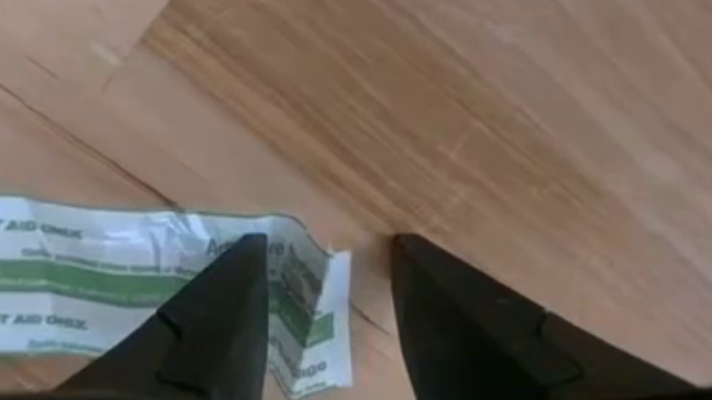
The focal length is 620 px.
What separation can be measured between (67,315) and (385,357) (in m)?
0.060

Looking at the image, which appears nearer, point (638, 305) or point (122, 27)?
point (122, 27)

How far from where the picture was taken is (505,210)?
0.356ft

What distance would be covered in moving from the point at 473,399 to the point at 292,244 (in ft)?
0.144

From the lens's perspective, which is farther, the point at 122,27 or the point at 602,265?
the point at 602,265

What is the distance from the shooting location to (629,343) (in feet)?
0.396

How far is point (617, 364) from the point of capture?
0.067 m

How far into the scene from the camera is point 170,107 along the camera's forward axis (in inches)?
3.84

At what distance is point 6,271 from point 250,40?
6.3 cm

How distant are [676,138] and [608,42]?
2.0 cm

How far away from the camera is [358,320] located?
11.6cm

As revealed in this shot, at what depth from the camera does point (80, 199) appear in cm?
10.3

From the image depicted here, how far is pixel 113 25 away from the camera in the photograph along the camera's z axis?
9.2cm

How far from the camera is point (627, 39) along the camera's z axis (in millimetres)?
98

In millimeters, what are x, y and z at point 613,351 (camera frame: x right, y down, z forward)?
(27, 16, 71)

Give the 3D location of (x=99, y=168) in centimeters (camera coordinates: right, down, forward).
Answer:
(-4.4, -0.5, 10.1)

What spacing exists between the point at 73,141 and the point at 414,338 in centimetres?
6.4

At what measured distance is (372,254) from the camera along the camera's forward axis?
11.1cm

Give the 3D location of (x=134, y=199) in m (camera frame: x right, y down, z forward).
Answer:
(-0.039, 0.000, 0.104)

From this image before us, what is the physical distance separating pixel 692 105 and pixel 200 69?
77 millimetres
